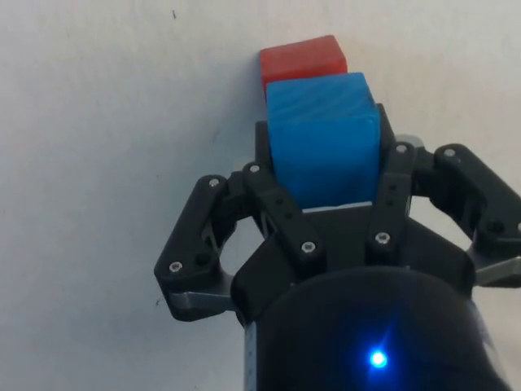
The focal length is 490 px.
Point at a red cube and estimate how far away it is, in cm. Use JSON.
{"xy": [302, 58], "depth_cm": 29.1}
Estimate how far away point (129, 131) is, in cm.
34.9
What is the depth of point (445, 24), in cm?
31.5
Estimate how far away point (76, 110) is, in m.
0.34
